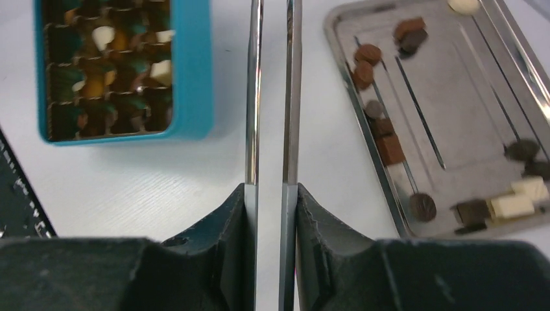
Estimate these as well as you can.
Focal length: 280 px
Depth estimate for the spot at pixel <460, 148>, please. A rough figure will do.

35 cm

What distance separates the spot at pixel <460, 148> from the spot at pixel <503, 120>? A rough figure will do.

7 cm

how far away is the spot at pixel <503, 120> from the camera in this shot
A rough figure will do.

36 cm

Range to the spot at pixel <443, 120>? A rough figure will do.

36 cm

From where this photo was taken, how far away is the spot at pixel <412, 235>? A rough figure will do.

32 cm

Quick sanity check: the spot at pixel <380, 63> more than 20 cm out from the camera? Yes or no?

Yes

